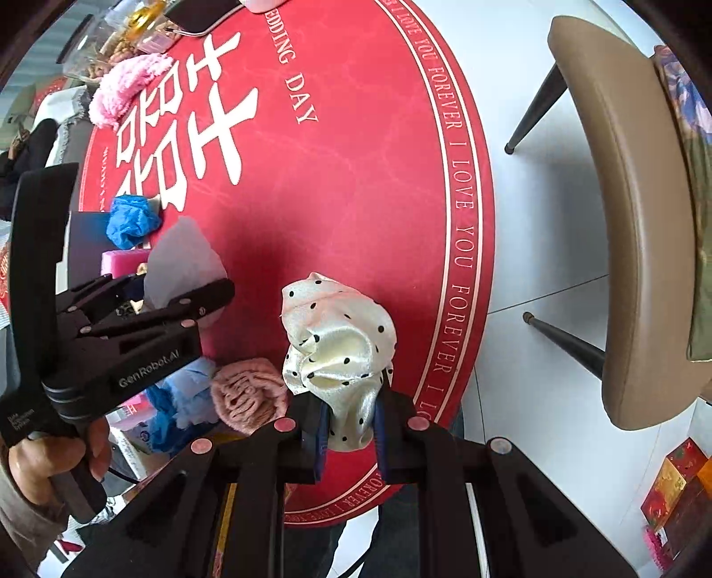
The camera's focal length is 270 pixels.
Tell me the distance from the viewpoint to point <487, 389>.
About 0.588 metres
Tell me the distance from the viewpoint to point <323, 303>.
About 0.101 metres
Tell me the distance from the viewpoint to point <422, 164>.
About 0.171 metres
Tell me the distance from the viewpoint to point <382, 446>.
About 0.073 metres
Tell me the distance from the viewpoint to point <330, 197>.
About 0.193 metres
